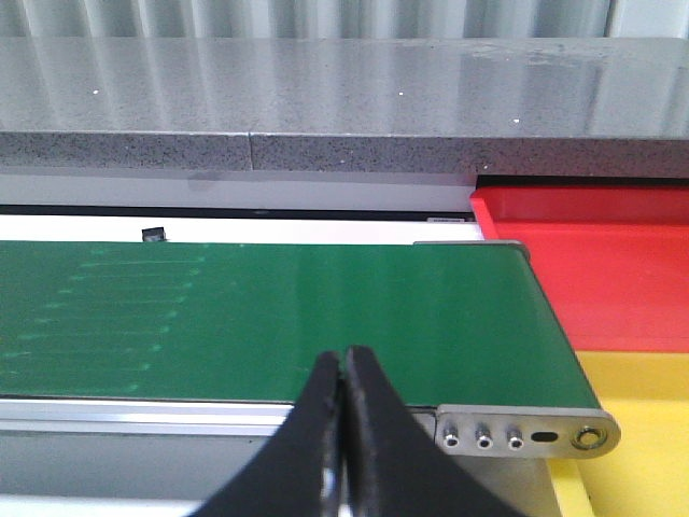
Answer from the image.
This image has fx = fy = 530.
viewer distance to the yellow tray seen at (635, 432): 12 inches.
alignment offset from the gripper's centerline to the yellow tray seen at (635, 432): Right by 7 inches, down by 5 inches.
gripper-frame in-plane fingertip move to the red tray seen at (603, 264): Right by 9 inches, down by 4 inches.
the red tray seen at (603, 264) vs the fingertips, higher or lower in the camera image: Higher.
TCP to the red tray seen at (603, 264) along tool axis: 14 inches.
